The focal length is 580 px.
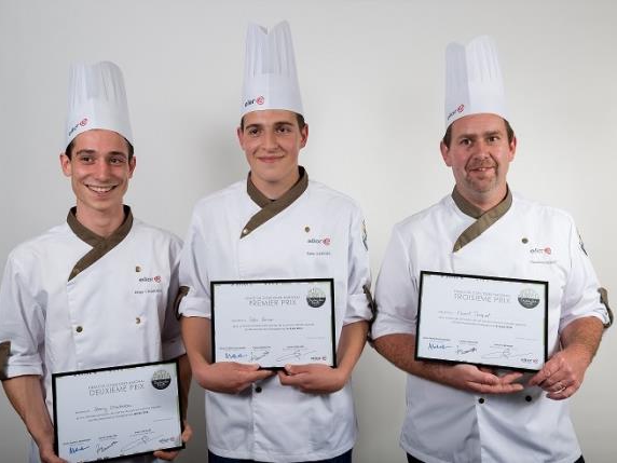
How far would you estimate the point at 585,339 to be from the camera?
1.73 metres

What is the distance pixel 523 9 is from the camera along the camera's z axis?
265 centimetres

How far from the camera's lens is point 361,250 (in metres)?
1.87

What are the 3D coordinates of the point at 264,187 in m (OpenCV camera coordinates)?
(-0.14, -0.14, 1.87)

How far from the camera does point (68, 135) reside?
1.89 m

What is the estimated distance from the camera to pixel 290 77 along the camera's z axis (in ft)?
6.37

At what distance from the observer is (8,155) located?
2551mm

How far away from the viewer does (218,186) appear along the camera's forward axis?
2.62 meters

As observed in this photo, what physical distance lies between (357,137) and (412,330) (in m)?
1.07

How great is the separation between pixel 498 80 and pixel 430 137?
0.77m

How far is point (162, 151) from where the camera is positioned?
2.60m

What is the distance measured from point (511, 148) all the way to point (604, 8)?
1.28 m

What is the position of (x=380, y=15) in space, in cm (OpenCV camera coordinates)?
(33, -98, 263)

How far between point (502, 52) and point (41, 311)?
2194mm

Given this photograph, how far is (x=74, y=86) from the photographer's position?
1923mm

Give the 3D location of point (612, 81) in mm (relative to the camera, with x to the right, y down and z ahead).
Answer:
(1395, -689, 2662)

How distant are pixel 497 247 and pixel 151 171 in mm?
1555

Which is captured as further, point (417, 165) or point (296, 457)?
point (417, 165)

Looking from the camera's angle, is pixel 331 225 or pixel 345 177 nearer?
pixel 331 225

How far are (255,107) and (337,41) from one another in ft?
3.01

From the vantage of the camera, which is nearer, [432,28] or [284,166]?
[284,166]
